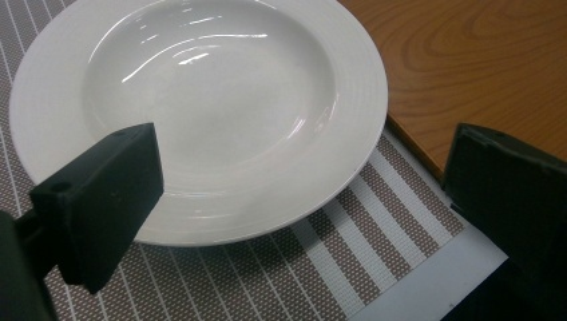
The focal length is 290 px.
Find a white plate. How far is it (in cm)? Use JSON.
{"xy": [253, 76], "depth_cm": 20.7}
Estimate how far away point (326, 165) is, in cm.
15.4
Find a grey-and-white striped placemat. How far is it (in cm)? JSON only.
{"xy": [308, 272], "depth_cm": 15.5}
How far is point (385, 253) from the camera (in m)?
0.162
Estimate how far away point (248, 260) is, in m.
0.157
